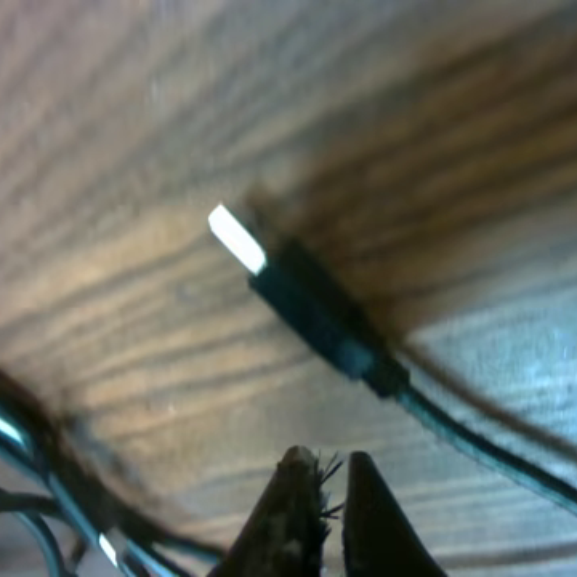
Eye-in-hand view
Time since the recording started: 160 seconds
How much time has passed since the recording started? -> 160 seconds have passed since the recording started.
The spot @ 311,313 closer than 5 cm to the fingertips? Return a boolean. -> True
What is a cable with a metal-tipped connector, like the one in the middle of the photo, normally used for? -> Charging or connecting devices
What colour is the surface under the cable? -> Brown
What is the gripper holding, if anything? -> Nothing
